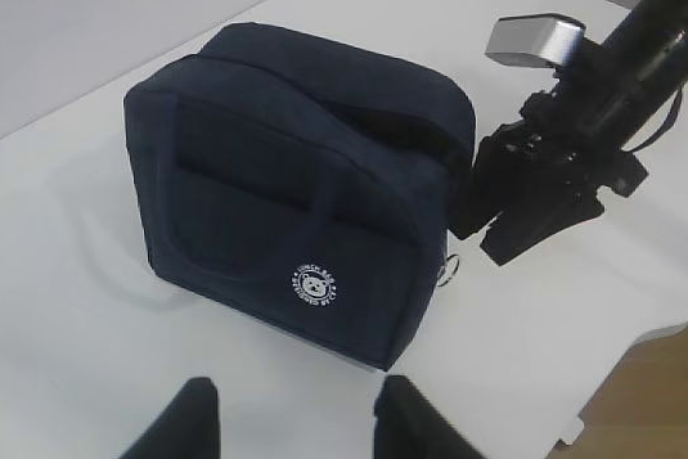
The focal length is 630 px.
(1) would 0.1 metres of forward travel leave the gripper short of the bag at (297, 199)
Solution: Yes
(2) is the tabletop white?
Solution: Yes, it's white.
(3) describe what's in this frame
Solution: A dark navy lunch bag with a white bear logo sits on a white table, with a black robot gripper reaching in at its right side and two dark gripper fingers at the bottom edge.
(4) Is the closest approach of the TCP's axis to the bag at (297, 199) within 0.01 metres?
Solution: No
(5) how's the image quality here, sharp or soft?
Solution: It's a bit soft and grainy, with the dark areas losing detail.
